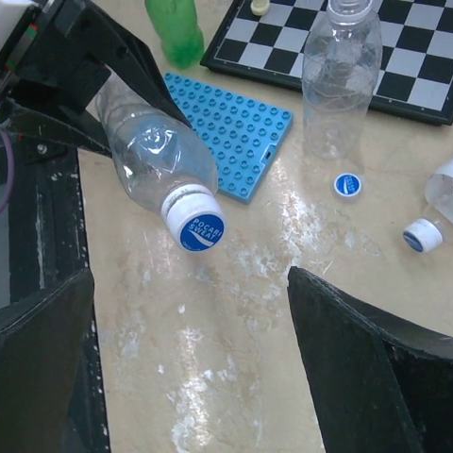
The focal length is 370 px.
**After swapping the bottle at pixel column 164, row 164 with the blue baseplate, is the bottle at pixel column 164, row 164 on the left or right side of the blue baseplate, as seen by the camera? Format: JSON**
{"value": "right"}

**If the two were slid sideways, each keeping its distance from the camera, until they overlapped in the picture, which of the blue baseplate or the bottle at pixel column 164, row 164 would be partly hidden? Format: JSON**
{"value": "the blue baseplate"}

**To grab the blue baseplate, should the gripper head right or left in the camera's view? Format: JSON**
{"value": "right"}

